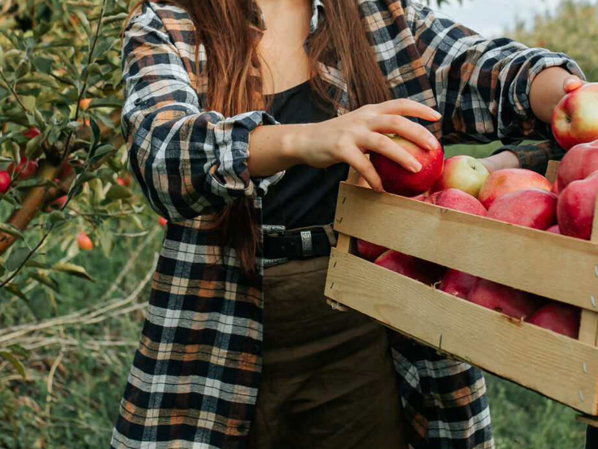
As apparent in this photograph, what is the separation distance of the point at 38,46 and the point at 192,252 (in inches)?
27.8

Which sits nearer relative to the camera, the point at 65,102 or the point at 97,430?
the point at 65,102

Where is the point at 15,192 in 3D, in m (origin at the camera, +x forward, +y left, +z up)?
(2.16, 0.54, 0.06)

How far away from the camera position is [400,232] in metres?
1.44

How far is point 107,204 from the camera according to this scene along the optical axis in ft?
7.75

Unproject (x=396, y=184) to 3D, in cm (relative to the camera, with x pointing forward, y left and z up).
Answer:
(158, -14, 6)

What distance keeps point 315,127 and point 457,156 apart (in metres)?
0.27

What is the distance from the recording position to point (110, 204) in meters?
2.38

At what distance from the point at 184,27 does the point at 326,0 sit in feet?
0.85

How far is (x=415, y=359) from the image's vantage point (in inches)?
74.2

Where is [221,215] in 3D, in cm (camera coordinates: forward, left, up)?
(178, 12, 2)

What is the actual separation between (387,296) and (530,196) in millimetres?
226

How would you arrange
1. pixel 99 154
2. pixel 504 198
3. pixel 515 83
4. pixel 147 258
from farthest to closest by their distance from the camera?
pixel 147 258 → pixel 99 154 → pixel 515 83 → pixel 504 198

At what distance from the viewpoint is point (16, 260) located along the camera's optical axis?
3.19 m

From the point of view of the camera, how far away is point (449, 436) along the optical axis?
1.88 meters

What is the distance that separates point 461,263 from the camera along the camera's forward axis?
133 cm

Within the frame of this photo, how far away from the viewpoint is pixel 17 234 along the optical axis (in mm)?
2007

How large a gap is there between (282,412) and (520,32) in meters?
11.5

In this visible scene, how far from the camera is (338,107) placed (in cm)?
182

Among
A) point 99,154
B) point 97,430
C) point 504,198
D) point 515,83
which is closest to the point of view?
point 504,198

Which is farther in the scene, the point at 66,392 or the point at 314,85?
the point at 66,392

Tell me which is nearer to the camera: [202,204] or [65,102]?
[202,204]

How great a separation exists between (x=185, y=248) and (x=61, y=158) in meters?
0.50
